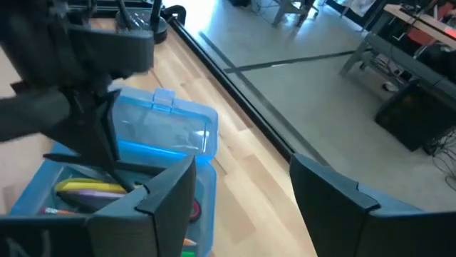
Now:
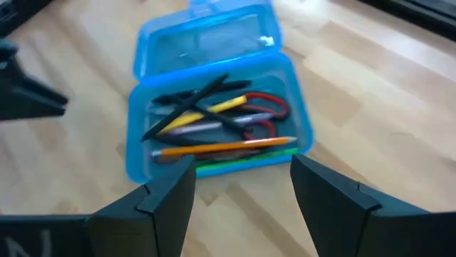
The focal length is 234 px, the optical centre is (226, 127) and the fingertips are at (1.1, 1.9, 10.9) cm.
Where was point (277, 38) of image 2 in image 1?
[212, 149]
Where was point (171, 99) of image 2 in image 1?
[97, 160]
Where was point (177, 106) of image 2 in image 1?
[99, 169]
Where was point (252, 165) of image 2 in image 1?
out of view
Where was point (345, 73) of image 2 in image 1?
[252, 200]
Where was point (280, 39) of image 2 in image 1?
[213, 152]
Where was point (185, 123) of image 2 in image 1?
[101, 188]
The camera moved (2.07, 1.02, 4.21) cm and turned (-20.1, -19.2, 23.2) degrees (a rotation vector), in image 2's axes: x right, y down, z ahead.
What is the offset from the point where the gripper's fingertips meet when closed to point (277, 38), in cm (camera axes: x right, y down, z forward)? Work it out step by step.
In image 1: (212, 149)
Lens distortion: small, but the point shifts too little to triangulate reliably
Estimated depth ≈ 31.0 cm
Right of the camera = (x − centre x) × depth ÷ focal length = (277 − 226) × 31.0 ÷ 234 = 6.8 cm
Down from the camera = (y − centre y) × depth ÷ focal length = (38 − 127) × 31.0 ÷ 234 = -11.8 cm
From the fingertips = (right, down, depth) − fingertips = (6.8, -11.8, 31.0) − (1.1, 1.9, 10.9) = (5.7, -13.7, 20.1) cm
Between the fingers? no
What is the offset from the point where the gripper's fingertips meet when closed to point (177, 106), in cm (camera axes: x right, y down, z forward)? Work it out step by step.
In image 1: (99, 169)
Lens distortion: small
Corrected for the turn = (99, 169) rotated by (20.1, 19.2, -23.2) degrees = (196, 114)
Shift in x = 196 − 177 = 19 px
Pixels from centre = 196 − 226 = -30 px
Depth = (focal length × move right − pixels from centre × move ahead) ÷ shift = (234 × 2.07 − (-30) × 4.21) ÷ 19 = (484.38 − (-126.3)) ÷ 19 = 610.68 ÷ 19 = 32.1 cm
Right of the camera = (x − centre x) × depth ÷ focal length = (177 − 226) × 32.1 ÷ 234 = -6.7 cm
Down from the camera = (y − centre y) × depth ÷ focal length = (106 − 127) × 32.1 ÷ 234 = -2.9 cm
From the fingertips = (right, down, depth) − fingertips = (-6.7, -2.9, 32.1) − (1.1, 1.9, 10.9) = (-7.8, -4.8, 21.2) cm
Between the fingers? no
